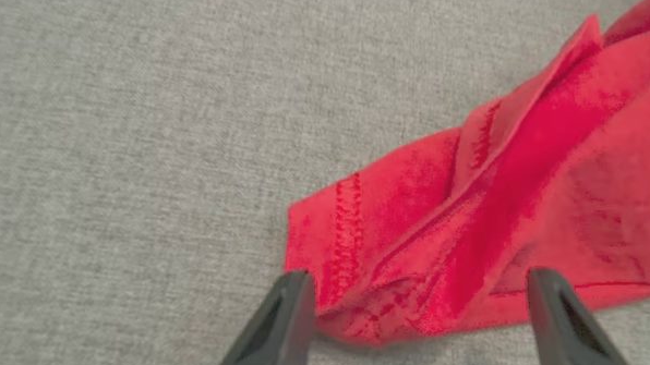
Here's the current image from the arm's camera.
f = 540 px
Q: Give me the direct distance from the surface at 79,39 to the surface at 178,343. No need to be exact. Don't use digits.
A: ninety-five millimetres
Q: How much distance separates the camera from the surface at 79,39? No need to be exact. Don't use digits.
A: one hundred sixty-eight millimetres
Q: From where the camera stands, is the surface at 178,343 or the surface at 37,80 closer?
A: the surface at 178,343
Q: Which one's further back, the surface at 87,81 or the surface at 416,259?
A: the surface at 87,81
Q: What distance is the surface at 158,227 from the camera at? No need to be exact. Don't use digits.
A: one hundred thirty-six millimetres
Q: How far does the surface at 356,357 lie from the point of view of this shot? No need to be exact. Don't use digits.
A: one hundred twenty-one millimetres
